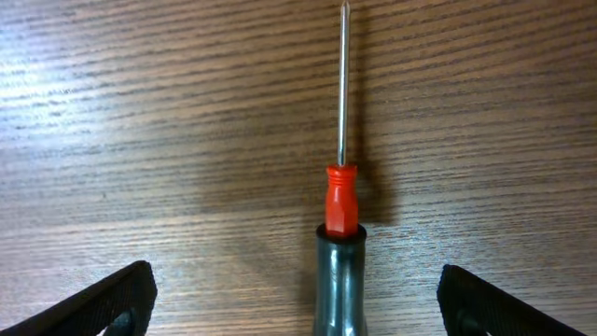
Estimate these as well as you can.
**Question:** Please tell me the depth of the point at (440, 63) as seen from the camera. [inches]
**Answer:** about 4.0 in

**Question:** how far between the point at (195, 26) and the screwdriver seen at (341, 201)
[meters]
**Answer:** about 0.075 m

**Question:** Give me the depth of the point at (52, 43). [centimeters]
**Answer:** about 9.9 cm

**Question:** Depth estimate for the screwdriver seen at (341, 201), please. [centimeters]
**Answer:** about 10.0 cm

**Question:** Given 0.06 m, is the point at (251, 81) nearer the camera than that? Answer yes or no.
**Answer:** no

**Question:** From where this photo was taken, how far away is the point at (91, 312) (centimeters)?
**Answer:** about 6.7 cm

